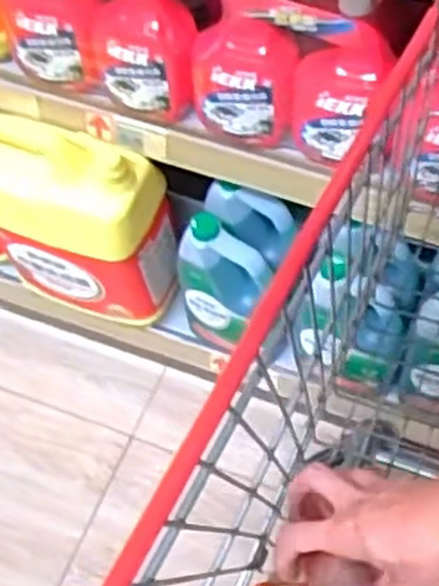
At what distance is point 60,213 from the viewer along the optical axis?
1021 mm

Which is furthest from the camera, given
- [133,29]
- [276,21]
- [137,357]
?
[137,357]

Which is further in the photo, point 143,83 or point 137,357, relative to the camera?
point 137,357

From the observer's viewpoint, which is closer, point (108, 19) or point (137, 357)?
point (108, 19)

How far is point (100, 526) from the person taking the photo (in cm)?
125.0

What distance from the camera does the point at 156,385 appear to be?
137.2cm

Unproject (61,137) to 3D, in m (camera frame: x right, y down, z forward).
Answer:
(-0.182, -0.179, 1.005)

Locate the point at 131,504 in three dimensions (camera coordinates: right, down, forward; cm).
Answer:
(-13.3, 32.0, 125.9)

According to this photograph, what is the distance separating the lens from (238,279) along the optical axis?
1069mm

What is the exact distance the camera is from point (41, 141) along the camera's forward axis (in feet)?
3.326

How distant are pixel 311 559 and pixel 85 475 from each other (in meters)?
0.797

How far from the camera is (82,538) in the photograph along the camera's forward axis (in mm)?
1250

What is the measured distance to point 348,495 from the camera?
55.4cm

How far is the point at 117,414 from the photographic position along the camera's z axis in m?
1.342

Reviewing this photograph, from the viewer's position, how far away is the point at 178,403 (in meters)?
1.361

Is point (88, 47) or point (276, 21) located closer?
point (276, 21)

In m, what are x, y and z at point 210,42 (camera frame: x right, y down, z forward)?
(-0.008, -0.269, 0.933)

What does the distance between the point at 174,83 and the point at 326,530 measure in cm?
60.4

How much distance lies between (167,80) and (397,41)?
254mm

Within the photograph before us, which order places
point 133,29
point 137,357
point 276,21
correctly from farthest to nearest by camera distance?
point 137,357 > point 133,29 > point 276,21

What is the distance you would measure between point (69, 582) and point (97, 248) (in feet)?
1.709

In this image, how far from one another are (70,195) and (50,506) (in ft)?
1.686

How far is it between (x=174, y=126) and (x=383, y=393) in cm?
44.3
